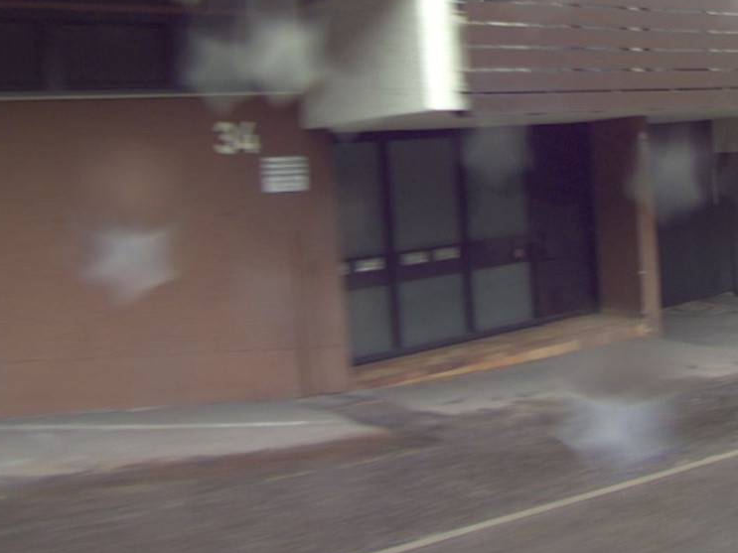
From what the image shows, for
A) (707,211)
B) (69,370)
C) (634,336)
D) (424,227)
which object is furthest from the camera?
(707,211)

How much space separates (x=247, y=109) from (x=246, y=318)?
1665 mm

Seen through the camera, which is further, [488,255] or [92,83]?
[488,255]

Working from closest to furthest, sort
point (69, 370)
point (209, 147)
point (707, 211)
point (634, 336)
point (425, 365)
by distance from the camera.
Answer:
1. point (69, 370)
2. point (209, 147)
3. point (425, 365)
4. point (634, 336)
5. point (707, 211)

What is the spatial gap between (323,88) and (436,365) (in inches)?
111

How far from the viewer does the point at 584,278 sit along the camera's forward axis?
11.5m

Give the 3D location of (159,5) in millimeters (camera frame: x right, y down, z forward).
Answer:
(-1646, -2053, 7682)

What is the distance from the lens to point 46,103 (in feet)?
23.6

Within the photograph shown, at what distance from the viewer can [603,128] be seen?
1139 cm

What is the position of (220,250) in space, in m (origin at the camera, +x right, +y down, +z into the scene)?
(-1.21, -0.21, 8.05)

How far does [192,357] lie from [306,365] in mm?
1065

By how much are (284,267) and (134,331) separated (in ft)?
4.60

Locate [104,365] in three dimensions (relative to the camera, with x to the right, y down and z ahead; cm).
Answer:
(-198, 64, 753)

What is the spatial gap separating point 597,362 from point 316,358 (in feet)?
9.60

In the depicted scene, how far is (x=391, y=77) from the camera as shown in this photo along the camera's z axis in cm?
743

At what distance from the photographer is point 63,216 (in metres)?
7.31

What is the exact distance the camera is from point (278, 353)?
8.41 m

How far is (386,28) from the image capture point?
739cm

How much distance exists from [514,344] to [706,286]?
243 inches

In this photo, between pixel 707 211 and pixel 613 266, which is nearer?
pixel 613 266

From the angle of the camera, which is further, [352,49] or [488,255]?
[488,255]

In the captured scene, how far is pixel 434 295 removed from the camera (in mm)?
10239

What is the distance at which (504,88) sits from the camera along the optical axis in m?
7.30
